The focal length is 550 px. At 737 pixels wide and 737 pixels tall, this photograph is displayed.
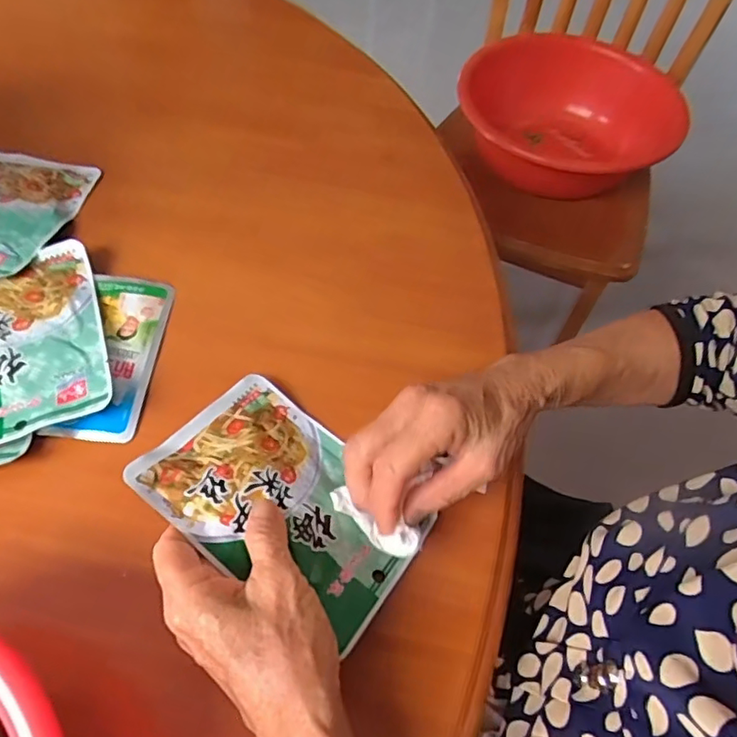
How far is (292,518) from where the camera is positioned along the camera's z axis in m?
0.308

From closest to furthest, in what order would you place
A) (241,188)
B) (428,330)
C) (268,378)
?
1. (268,378)
2. (428,330)
3. (241,188)

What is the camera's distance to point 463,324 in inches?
16.37

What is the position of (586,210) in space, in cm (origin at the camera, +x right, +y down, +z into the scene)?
(36.4, -26.3, 92.7)

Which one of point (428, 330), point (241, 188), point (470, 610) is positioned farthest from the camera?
point (241, 188)

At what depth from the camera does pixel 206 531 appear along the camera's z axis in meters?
0.292

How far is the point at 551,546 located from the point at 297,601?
1.011ft

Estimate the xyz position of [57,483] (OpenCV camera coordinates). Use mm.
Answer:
(-189, 70, 338)

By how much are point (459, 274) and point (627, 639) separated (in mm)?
275

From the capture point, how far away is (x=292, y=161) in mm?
491

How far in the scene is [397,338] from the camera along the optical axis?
404mm

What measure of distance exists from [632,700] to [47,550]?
1.017 ft

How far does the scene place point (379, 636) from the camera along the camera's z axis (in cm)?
30.2

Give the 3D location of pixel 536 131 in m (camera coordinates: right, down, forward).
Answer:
(0.318, -0.449, 1.050)

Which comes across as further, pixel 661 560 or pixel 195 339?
pixel 195 339

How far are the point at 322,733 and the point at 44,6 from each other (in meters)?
0.721

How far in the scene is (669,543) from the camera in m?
0.279

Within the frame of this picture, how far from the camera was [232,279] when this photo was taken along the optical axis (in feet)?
1.382

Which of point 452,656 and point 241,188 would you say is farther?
point 241,188

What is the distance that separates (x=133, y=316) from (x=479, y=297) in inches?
10.08

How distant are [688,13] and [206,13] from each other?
0.792 metres

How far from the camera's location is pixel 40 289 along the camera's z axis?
1.286ft

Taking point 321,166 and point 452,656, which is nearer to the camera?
point 452,656
